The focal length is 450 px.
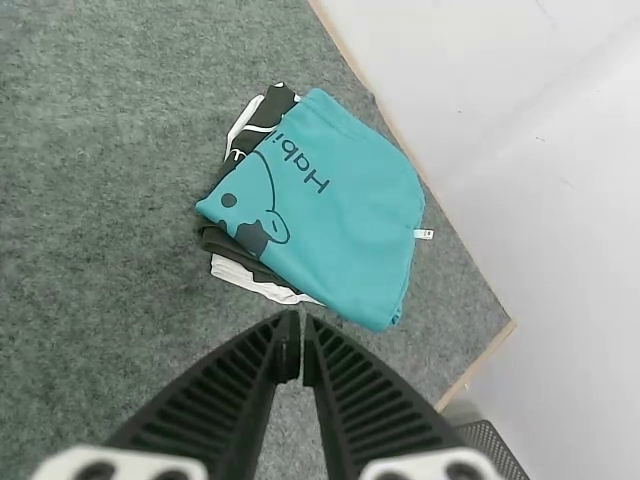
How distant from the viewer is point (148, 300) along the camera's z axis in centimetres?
27.9

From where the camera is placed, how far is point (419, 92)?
1.641 ft

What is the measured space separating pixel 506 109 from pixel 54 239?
0.407 metres

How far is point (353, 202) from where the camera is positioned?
333mm

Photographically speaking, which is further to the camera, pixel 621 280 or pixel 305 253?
pixel 621 280

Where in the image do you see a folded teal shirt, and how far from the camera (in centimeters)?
[325, 210], 32.0 centimeters

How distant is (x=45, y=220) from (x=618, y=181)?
0.460 meters

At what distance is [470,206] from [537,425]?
30.4 centimetres

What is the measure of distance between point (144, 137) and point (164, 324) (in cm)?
13.8

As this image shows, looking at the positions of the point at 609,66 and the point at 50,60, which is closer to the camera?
the point at 50,60

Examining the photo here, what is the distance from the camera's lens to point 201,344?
28.7 centimetres

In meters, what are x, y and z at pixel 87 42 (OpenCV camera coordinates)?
(-0.177, -0.145, 0.331)

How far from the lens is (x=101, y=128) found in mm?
309

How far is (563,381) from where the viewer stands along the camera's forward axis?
53.2 centimetres

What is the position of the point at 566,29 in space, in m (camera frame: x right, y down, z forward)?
(0.207, -0.184, 0.394)

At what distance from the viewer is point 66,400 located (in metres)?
0.234

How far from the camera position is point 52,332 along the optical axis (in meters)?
0.243

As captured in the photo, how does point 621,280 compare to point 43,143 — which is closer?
point 43,143
